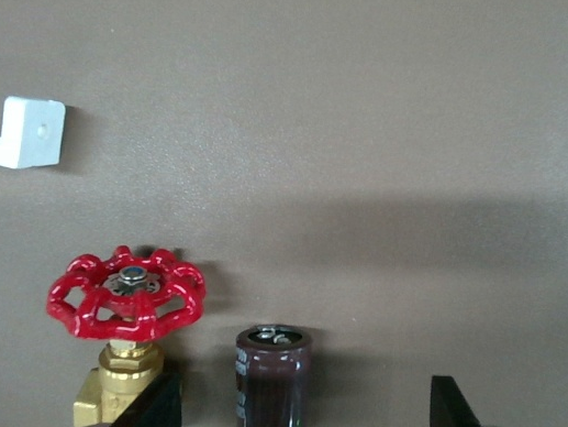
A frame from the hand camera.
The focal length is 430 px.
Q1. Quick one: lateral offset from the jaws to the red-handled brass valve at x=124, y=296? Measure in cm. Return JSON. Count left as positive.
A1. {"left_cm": 6}

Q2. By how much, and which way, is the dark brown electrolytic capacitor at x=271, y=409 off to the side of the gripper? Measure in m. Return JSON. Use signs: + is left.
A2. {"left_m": 0.01}

